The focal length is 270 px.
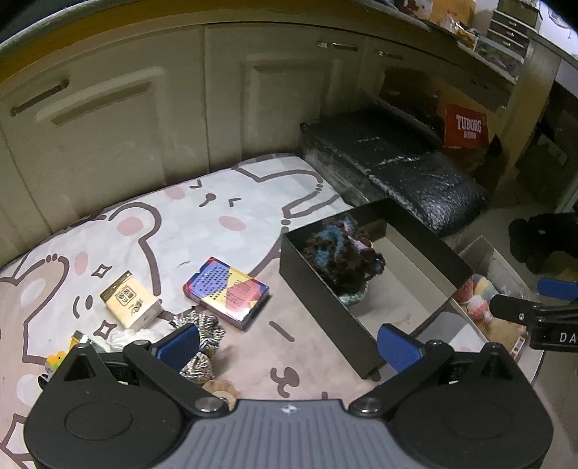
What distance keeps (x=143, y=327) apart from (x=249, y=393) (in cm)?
14.6

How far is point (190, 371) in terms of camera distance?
0.223 metres

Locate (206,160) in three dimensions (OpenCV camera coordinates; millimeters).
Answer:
(-156, -200, 476)

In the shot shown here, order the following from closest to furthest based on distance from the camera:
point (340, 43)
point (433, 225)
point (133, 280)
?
point (133, 280) < point (433, 225) < point (340, 43)

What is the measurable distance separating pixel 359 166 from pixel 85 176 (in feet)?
1.555

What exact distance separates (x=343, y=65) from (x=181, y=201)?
0.437 m

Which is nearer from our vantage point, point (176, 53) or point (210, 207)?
point (176, 53)

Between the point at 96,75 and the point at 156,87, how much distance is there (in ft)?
0.343

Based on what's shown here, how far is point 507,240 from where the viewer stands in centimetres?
74.6

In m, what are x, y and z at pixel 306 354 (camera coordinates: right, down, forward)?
(0.021, 0.100, 0.286)

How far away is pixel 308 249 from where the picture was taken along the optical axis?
0.991 feet

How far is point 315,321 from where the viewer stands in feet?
1.028

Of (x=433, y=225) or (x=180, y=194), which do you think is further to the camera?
(x=180, y=194)

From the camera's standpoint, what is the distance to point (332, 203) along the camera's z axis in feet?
1.509

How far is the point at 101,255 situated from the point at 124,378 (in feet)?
1.172

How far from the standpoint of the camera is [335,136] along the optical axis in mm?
474

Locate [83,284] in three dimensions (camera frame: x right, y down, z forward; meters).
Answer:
(-0.300, 0.031, 0.314)

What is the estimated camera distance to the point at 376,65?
18.99 inches

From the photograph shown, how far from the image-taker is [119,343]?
0.744ft

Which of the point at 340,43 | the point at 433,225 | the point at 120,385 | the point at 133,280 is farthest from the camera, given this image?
the point at 340,43

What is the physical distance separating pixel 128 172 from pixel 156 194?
69 mm

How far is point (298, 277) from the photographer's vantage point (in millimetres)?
311

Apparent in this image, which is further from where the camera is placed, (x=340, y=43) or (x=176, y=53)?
(x=340, y=43)
